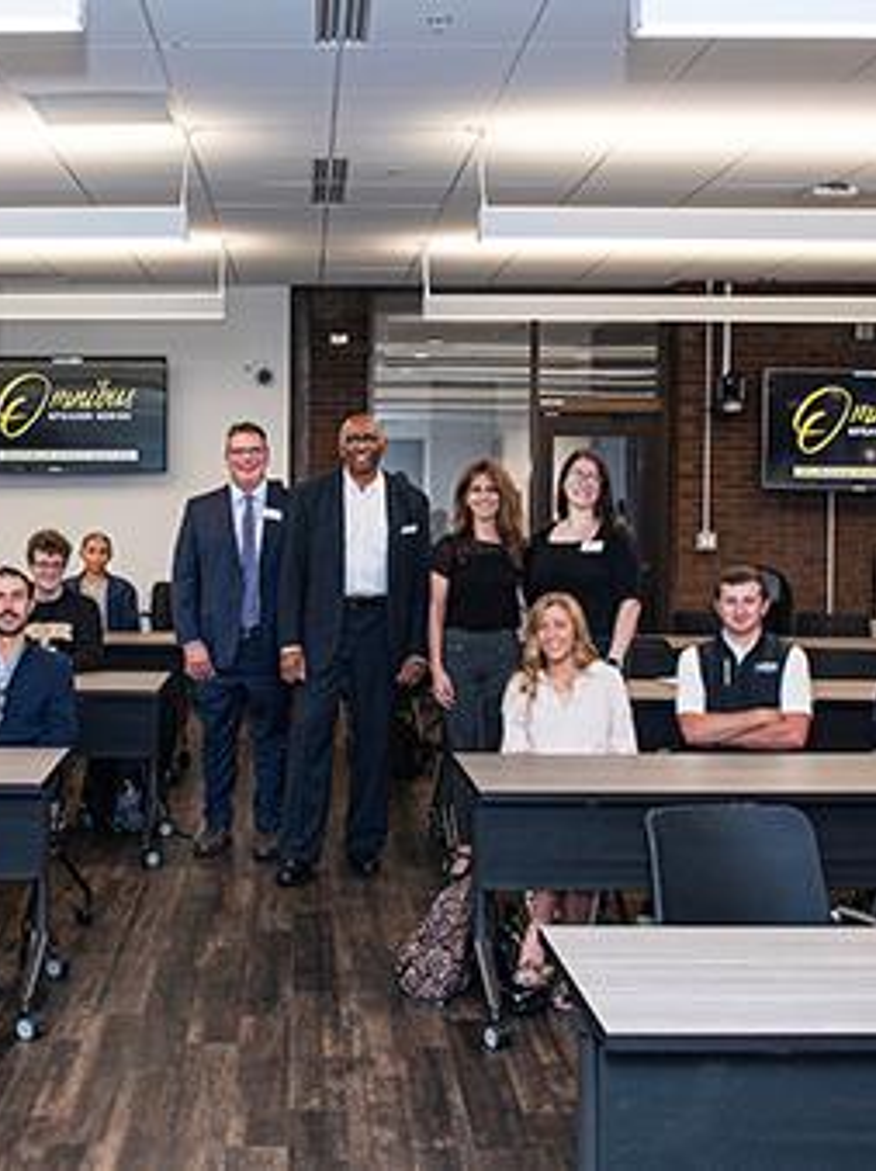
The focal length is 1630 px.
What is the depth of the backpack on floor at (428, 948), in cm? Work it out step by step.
Endpoints: (449, 880), (446, 1002)
Real span ≈ 35.9 cm
Span in pixels = √((449 - 446)² + (1002 - 880)²) = 122 px
Distance from the camera = focal length × real span / span in pixels = 1630 × 35.9 / 122 = 479.6 cm
